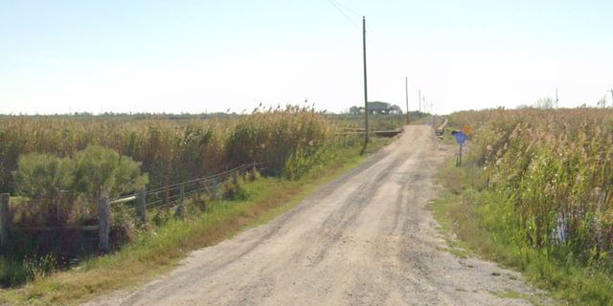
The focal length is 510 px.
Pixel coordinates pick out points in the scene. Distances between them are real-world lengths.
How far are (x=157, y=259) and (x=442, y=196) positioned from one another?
10.8 metres

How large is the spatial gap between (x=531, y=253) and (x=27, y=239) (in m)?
10.4

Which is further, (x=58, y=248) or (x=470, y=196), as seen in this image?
(x=470, y=196)

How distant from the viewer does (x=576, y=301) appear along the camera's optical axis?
24.5 ft

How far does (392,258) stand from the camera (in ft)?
32.9

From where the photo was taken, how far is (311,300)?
7590 millimetres

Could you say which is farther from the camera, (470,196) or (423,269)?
(470,196)

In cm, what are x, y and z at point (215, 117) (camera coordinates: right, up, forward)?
(-395, 155, 2184)

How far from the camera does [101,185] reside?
38.4ft

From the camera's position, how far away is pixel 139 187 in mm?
12625

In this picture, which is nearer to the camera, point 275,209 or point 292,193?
point 275,209

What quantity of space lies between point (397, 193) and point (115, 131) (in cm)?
1097

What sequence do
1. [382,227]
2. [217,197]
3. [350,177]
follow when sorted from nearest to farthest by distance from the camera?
[382,227]
[217,197]
[350,177]

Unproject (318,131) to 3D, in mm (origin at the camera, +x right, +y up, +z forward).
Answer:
(643, 1157, 27156)

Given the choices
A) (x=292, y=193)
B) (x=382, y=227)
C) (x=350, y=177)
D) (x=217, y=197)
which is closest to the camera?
(x=382, y=227)

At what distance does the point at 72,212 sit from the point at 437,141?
116 feet

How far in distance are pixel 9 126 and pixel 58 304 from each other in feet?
50.6

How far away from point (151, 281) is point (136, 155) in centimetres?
1092

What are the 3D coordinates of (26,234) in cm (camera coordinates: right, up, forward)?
(-605, -177, 1093)

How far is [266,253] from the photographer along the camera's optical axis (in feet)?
34.2

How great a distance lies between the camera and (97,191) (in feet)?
38.4

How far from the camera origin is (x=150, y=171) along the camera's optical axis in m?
18.5

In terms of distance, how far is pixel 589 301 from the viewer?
7453mm
